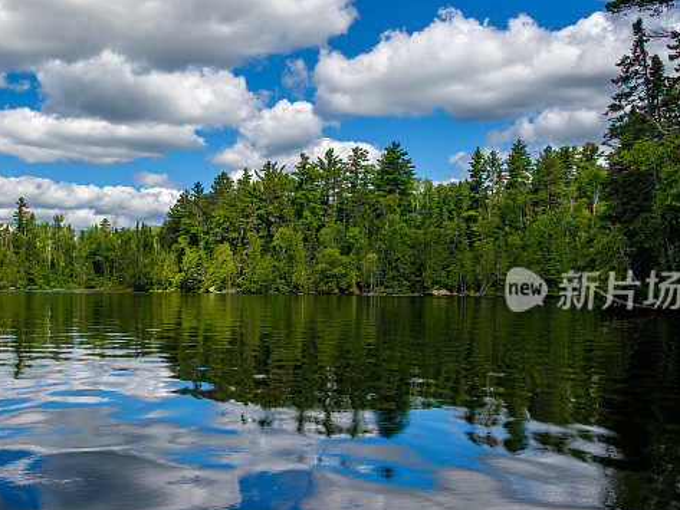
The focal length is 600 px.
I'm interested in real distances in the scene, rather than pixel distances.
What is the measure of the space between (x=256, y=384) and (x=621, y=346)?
1646cm

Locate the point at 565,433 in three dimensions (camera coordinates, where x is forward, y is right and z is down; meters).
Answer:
(9.63, 3.38, 2.75)

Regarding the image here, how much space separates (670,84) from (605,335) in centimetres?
3115

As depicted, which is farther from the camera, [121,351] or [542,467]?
[121,351]

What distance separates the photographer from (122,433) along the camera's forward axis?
322 inches

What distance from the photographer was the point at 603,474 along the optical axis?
7431 millimetres

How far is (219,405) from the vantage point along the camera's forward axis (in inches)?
413

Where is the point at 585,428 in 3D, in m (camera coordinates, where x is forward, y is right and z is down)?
(9.99, 3.80, 2.77)

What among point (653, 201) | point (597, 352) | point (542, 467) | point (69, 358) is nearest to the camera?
point (542, 467)

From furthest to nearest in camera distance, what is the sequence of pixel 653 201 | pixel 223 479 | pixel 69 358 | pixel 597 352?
1. pixel 653 201
2. pixel 597 352
3. pixel 69 358
4. pixel 223 479

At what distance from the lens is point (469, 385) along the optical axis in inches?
546

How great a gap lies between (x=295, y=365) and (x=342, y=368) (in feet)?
4.33

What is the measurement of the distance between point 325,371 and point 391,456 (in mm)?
7462

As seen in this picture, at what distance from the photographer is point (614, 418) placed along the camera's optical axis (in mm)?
10896

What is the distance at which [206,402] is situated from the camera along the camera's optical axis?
10697 millimetres

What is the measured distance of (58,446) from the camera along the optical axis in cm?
734

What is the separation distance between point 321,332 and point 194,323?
27.8 ft

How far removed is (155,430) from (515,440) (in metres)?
5.25

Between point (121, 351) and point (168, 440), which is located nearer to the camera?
point (168, 440)

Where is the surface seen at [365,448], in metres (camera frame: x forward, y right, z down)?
(8.07, 0.32, 2.63)

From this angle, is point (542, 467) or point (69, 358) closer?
point (542, 467)

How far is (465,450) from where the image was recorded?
827 centimetres

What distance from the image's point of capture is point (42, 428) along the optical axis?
322 inches
